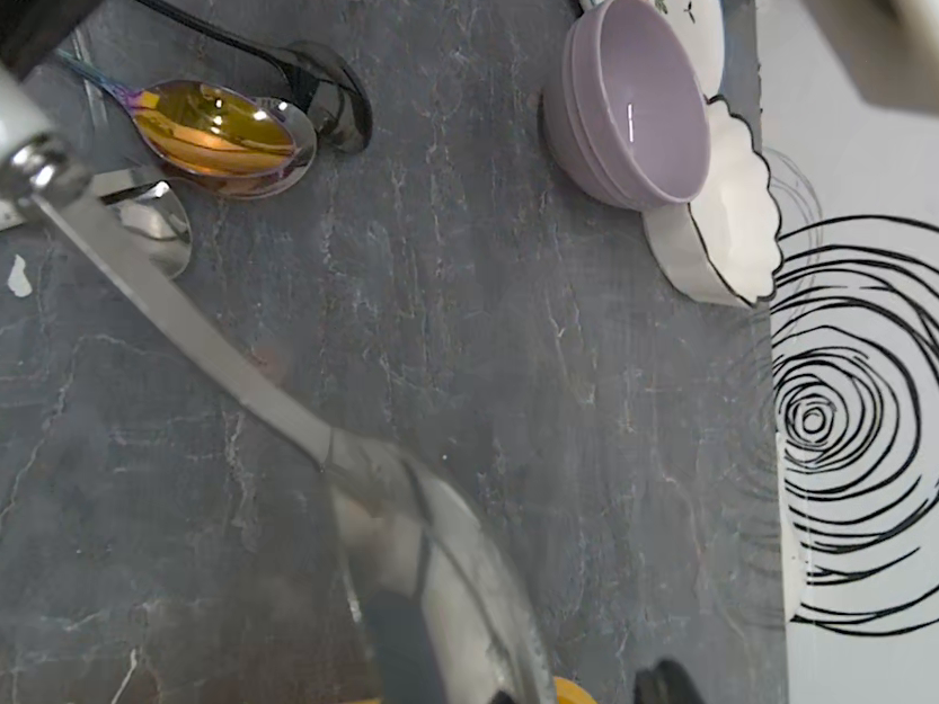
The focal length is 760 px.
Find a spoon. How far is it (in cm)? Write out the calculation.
Pixel: (221, 135)
Edges: (170, 163), (189, 81)
Span in the image = √((189 − 170)² + (163 − 81)²) = 84 px
Physical span ≈ 2.9 cm
Distance = focal length × physical span ÷ span in the image = 760 × 2.9 ÷ 84 = 26.2 cm
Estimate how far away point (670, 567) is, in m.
0.451
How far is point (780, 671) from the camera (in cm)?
52.6
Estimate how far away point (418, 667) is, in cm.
8.6
